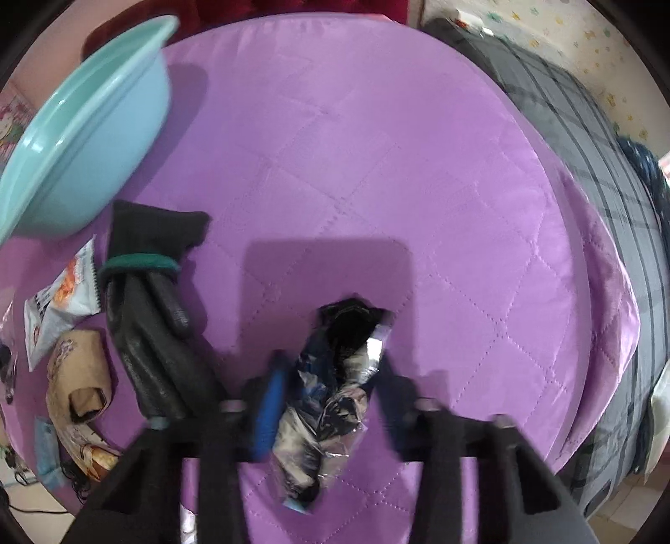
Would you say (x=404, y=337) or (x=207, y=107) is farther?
(x=207, y=107)

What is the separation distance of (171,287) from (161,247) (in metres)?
0.021

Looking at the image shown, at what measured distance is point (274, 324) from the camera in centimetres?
12.5

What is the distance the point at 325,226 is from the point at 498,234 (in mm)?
102

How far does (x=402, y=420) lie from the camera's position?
0.072 metres

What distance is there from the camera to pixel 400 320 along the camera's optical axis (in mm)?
122

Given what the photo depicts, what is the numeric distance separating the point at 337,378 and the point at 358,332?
1.9 cm

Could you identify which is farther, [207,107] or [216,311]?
[207,107]

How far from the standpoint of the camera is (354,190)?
135 millimetres

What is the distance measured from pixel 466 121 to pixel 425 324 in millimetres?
154

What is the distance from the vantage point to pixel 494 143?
13.8 cm

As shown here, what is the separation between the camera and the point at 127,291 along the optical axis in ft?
0.302

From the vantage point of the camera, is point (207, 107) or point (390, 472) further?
point (207, 107)

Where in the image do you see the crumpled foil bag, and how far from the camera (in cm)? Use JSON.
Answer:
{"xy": [335, 389], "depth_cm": 8.8}

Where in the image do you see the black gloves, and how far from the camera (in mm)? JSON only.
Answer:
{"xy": [155, 327], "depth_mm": 96}

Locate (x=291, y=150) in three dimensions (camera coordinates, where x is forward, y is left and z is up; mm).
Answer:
(143, 24, 88)

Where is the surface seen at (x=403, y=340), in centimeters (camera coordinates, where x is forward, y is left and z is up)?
(12.0, -3.5, -2.5)

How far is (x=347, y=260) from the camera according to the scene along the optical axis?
0.128 m

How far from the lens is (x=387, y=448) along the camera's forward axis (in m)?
0.111
